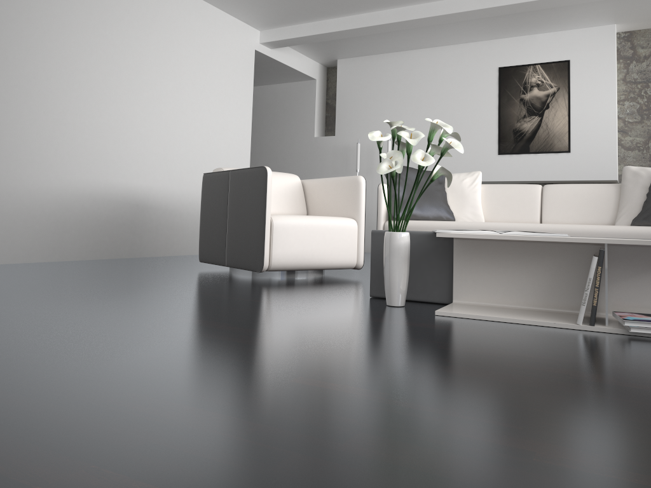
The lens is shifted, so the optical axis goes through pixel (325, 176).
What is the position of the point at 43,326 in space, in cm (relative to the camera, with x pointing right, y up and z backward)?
(-86, -45, -170)

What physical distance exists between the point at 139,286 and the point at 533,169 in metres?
4.65

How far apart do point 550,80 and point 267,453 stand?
601 centimetres

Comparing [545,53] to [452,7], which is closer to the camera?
[452,7]

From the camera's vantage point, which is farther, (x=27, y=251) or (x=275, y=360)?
(x=27, y=251)

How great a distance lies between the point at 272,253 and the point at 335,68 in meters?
4.92

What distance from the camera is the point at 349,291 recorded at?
9.30 ft

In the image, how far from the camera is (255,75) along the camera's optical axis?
739 centimetres

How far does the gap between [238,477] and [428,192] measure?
377 centimetres

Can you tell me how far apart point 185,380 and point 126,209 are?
12.3ft

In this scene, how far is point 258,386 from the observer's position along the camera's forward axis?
1145 mm

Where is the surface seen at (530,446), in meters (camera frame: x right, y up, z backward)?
(0.32, -0.42, -0.87)

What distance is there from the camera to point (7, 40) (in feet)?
12.4

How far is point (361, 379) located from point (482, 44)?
5873 mm

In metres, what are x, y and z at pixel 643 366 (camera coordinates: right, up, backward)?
(0.81, -0.48, -1.42)

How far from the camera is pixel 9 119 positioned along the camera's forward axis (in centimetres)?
379

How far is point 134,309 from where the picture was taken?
2.07 metres

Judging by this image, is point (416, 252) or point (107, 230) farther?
point (107, 230)

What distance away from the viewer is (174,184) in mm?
5151

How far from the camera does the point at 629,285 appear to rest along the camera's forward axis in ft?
6.94

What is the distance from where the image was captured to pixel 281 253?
3.23 metres

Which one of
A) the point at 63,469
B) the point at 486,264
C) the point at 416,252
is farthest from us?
the point at 416,252

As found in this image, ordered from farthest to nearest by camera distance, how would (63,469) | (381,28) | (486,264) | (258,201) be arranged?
(381,28) → (258,201) → (486,264) → (63,469)
